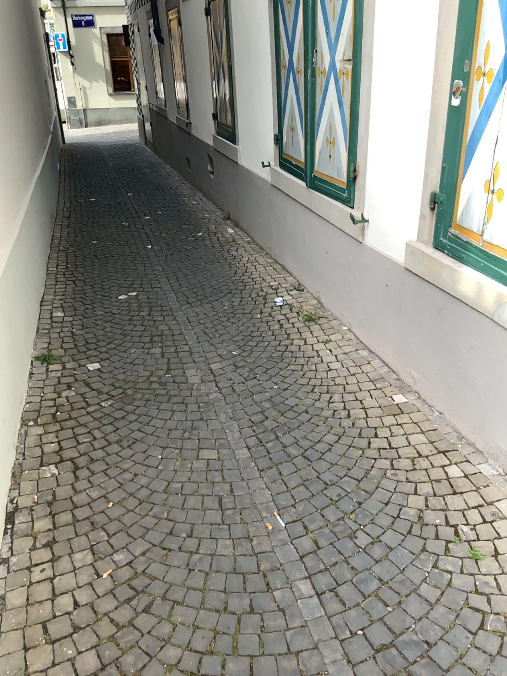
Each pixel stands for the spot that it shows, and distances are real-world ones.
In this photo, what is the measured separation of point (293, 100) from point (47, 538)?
3.41m

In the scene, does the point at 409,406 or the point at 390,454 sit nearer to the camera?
the point at 390,454

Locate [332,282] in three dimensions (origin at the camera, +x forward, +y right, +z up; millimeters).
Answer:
(4004, 572, 342)

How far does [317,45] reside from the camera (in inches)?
144

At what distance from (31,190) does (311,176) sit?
233 centimetres

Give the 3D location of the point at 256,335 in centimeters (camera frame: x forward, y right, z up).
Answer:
(391, 3, -3)

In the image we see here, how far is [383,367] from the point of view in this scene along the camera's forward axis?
3.36 meters

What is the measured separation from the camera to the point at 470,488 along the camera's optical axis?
2369mm

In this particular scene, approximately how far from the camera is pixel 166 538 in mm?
2209

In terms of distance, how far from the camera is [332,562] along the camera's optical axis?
2105 mm

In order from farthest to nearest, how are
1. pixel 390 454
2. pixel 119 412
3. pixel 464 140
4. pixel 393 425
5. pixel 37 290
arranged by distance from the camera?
pixel 37 290, pixel 119 412, pixel 393 425, pixel 390 454, pixel 464 140

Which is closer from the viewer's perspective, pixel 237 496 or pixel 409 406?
pixel 237 496

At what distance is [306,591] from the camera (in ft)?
6.54

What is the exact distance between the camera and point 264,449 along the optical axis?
9.07ft

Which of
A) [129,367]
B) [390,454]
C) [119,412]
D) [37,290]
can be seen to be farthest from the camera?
[37,290]

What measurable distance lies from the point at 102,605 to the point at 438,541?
4.09 ft

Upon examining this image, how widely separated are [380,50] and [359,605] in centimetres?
259

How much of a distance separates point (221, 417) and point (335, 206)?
65.1 inches

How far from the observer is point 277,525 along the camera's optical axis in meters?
2.29

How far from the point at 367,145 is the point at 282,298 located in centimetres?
151

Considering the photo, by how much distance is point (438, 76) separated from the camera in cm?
247

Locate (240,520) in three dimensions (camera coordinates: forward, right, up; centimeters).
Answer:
(232, -5, -78)

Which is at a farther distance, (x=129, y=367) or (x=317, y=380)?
(x=129, y=367)
